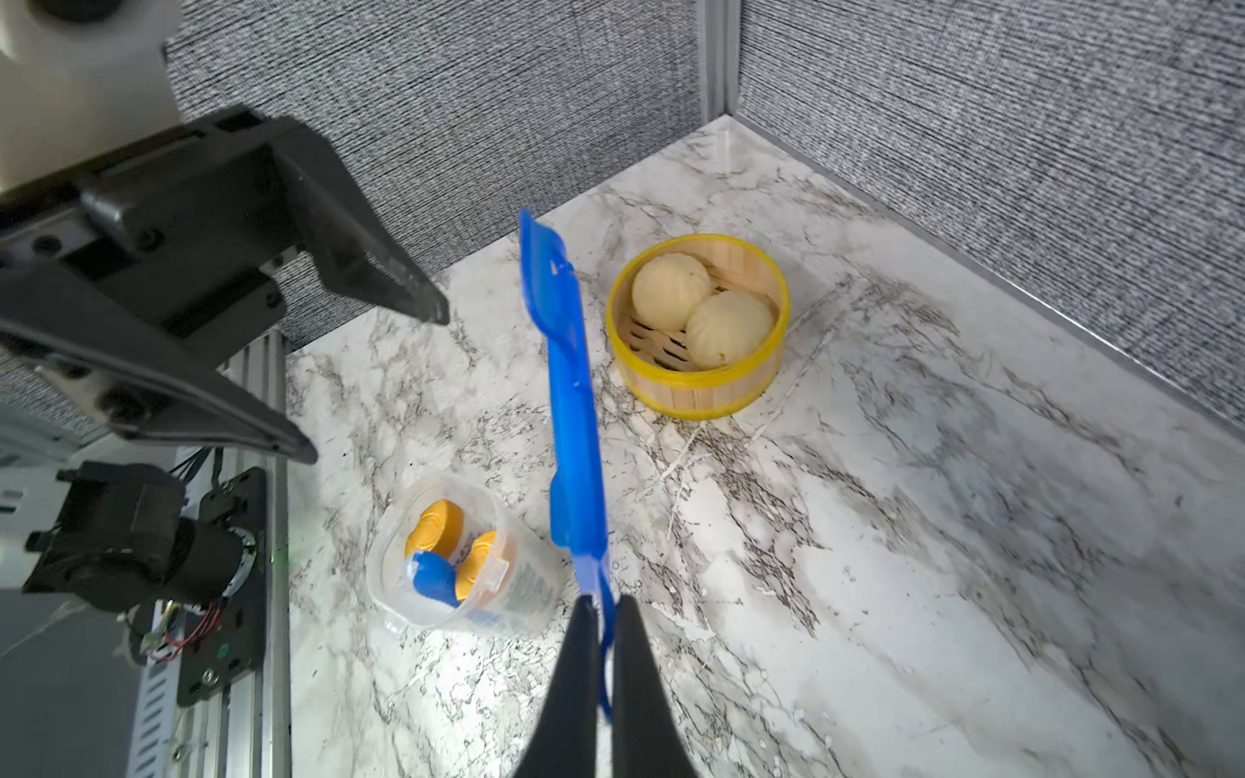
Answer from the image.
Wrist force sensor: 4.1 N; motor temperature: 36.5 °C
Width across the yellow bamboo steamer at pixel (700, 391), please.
15.8 centimeters, roughly.

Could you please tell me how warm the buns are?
I'm afraid I can't tell the buns' temperature from a photo.

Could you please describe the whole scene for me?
A marble-patterned tabletop with grey fabric panels behind it holds a round, yellow-rimmed bamboo steamer with two buns inside, and a clear plastic container with orange and blue items in it. At the bottom, dark gripper fingers hold a long blue object upright in the middle of the view. Another black gripper reaches in from the left, above some motor parts and metal rails.

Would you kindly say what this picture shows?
It shows a robot workspace with two black grippers, one of them holding a blue object, over a marble-patterned table with a steamer of buns and a clear container.

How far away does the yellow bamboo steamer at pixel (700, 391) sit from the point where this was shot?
I'd say 36.4 centimeters.

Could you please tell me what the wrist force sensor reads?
The wrist force sensor reads 4.1 N.

